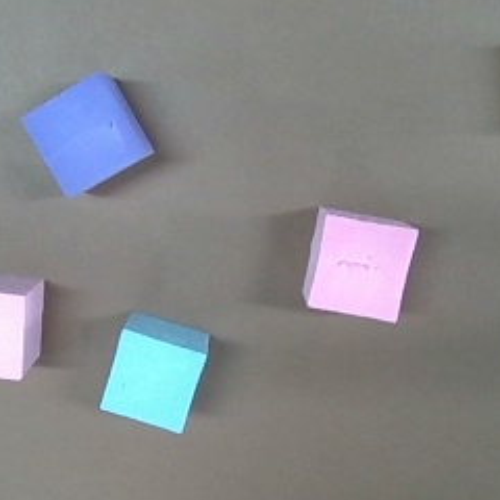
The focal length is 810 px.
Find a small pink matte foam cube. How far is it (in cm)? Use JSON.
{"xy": [357, 269], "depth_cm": 52.9}
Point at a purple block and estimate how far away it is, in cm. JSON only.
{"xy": [90, 138], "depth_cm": 51.9}
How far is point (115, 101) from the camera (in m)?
0.515
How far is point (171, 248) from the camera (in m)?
0.592
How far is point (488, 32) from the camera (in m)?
0.552
